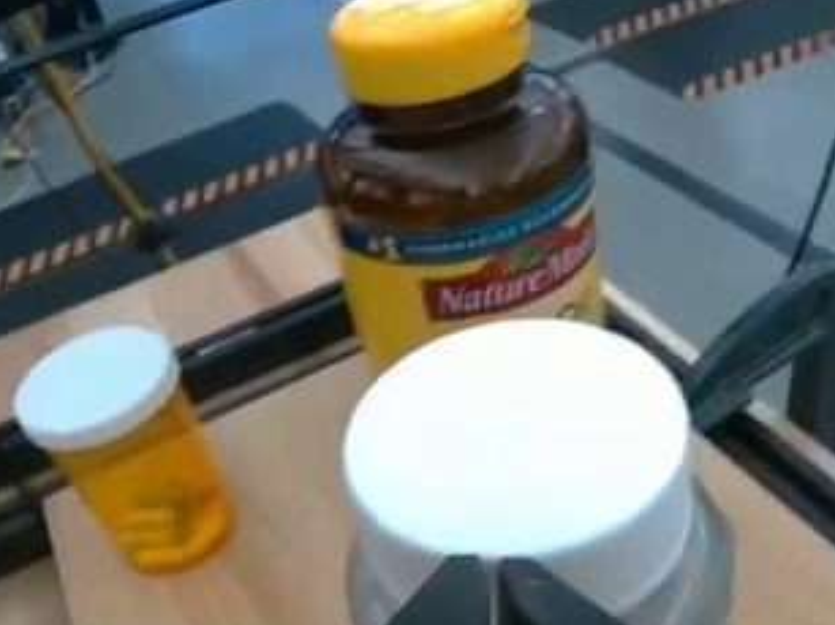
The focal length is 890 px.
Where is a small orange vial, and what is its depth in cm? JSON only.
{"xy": [104, 408], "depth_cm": 23.2}
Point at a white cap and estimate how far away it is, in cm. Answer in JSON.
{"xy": [515, 441], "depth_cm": 12.2}
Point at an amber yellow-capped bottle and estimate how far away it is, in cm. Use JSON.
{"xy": [455, 158], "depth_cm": 20.6}
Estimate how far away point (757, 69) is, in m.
2.340
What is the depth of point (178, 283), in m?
0.491
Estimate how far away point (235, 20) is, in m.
3.545
